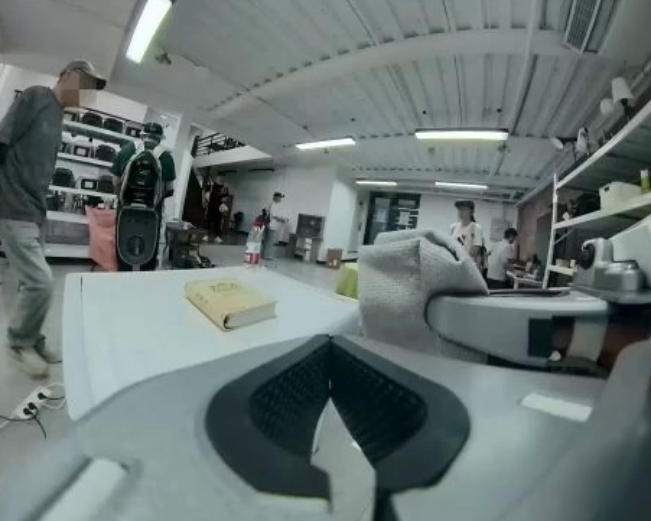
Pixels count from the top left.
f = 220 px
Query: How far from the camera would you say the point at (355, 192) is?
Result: Maybe 5764 mm.
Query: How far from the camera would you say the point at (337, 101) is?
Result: Maybe 2769 mm.
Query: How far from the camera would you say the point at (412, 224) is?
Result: Maybe 5560 mm.
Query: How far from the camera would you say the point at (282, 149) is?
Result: Maybe 5022 mm.
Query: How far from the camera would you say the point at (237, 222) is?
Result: Maybe 5997 mm.
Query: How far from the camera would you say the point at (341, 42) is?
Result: Maybe 1588 mm.
